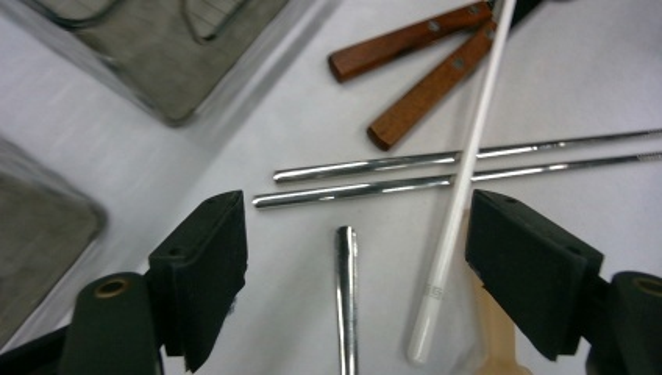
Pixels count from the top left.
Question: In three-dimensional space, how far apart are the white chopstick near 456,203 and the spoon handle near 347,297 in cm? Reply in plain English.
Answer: That's roughly 7.0 centimeters.

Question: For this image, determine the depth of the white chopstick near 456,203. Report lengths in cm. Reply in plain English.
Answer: The camera is 16.7 centimeters from the white chopstick near 456,203.

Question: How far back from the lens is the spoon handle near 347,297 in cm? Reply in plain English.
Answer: Looks like 15.6 centimeters.

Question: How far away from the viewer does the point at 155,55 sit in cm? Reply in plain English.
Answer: I'd estimate 13.0 centimeters.

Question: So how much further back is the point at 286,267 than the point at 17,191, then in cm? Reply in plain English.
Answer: About 4.6 centimeters further away.

